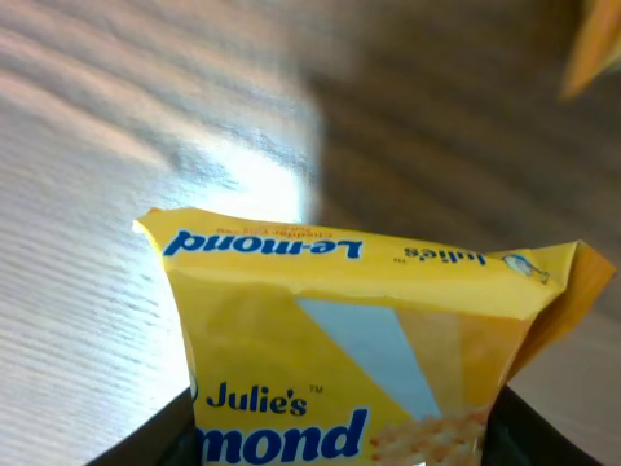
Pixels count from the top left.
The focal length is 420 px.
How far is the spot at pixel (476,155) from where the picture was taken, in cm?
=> Around 11.2 centimeters.
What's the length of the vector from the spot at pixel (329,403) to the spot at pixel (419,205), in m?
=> That's roughly 0.071 meters.
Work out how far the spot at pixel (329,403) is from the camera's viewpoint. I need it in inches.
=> It's 2.5 inches away.
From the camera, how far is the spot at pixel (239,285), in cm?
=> Looks like 6.2 centimeters.
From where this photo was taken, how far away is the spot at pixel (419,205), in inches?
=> 4.7 inches, roughly.
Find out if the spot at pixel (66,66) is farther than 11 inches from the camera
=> No
